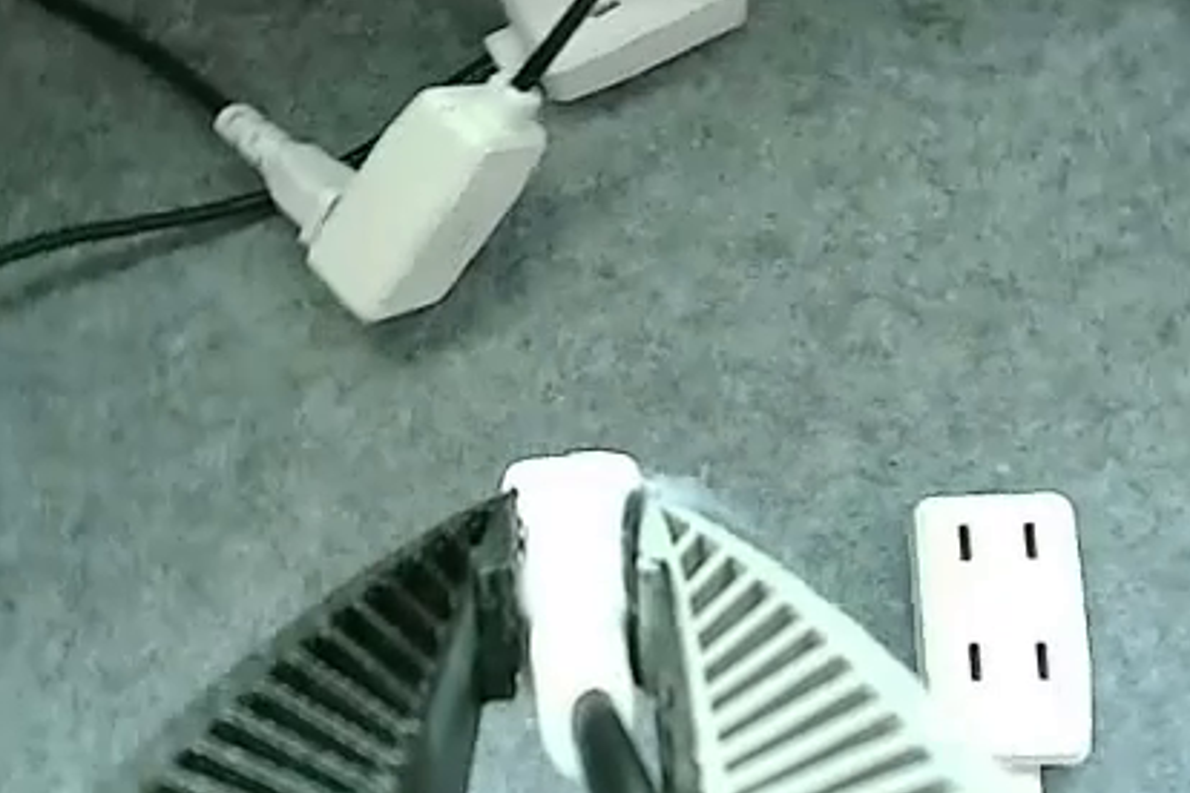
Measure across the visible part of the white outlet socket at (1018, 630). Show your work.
True size ≈ 3.0 cm
Edges: (918, 638), (1087, 626)
Apparent size = √((1087 − 918)² + (638 − 626)²) = 169 px
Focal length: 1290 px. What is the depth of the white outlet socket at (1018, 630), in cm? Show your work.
Distance = focal length × true size ÷ apparent size = 1290 × 3.0 ÷ 169 = 22.9 cm
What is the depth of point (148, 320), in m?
0.288
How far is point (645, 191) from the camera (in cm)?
28.5
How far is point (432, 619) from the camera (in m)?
0.115
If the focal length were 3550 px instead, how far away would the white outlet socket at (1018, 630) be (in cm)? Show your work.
Distance = focal length × true size ÷ apparent size = 3550 × 3.0 ÷ 169 = 63.0 cm
